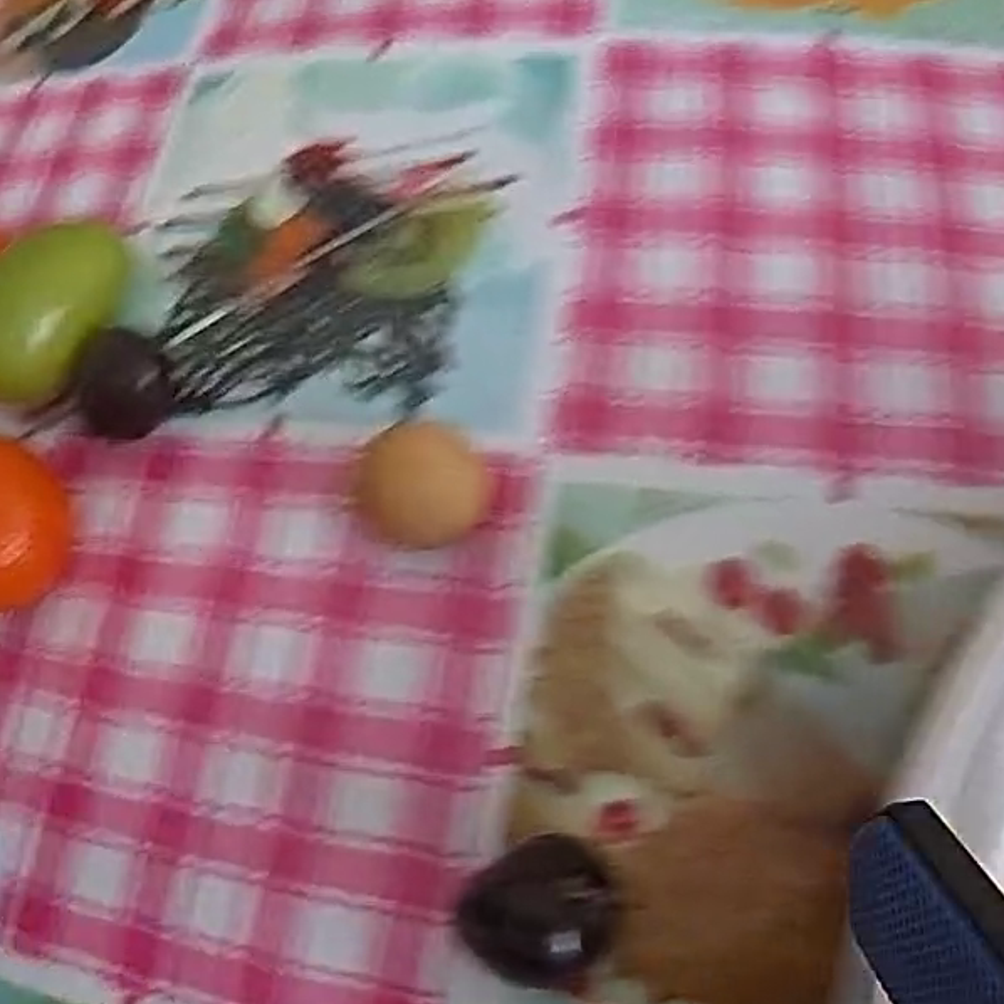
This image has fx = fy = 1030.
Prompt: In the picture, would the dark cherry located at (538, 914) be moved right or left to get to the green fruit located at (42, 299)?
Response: Left

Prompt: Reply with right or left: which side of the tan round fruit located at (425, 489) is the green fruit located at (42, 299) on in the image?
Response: Left

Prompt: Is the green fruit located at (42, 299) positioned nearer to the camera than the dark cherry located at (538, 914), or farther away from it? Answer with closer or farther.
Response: Farther

